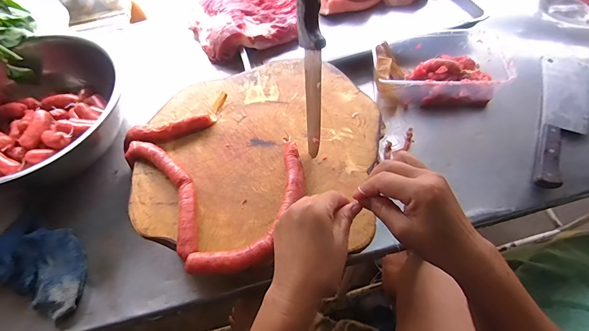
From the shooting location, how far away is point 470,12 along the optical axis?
775mm

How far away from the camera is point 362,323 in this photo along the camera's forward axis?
3.391 feet

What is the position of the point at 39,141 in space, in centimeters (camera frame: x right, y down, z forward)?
(-47.0, -4.5, 56.4)

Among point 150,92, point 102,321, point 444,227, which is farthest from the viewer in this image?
point 150,92

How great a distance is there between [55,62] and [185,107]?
0.366 m

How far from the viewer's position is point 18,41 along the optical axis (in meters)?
0.637

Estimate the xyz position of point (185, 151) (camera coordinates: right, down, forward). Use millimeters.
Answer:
(-181, -23, 516)

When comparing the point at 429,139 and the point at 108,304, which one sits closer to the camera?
the point at 108,304

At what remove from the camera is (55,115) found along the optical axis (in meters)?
0.605

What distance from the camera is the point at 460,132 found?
2.089ft

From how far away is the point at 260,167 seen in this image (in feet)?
1.630

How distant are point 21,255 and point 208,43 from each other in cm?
54.8

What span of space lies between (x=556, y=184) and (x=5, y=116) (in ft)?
3.393

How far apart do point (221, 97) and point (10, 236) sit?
419mm

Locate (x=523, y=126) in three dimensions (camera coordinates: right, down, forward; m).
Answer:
(0.448, -0.077, 0.630)

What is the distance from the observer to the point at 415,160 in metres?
0.333

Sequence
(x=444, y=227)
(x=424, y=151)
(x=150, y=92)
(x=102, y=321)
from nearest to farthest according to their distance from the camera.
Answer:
(x=444, y=227) → (x=102, y=321) → (x=424, y=151) → (x=150, y=92)

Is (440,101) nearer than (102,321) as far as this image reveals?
No

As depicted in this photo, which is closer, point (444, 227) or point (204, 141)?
point (444, 227)

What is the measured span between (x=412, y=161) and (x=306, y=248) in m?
0.143

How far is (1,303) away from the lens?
480 millimetres

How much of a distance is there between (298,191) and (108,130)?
1.324 feet

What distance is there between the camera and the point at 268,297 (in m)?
0.304
